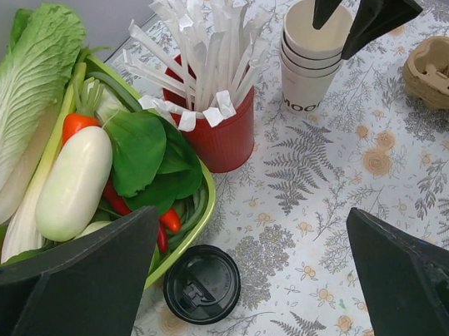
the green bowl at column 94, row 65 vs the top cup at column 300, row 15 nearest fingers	the top cup
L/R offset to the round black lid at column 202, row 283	left 67mm
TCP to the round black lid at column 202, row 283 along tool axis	76mm
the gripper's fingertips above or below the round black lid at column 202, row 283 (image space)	above
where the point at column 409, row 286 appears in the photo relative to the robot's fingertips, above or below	below
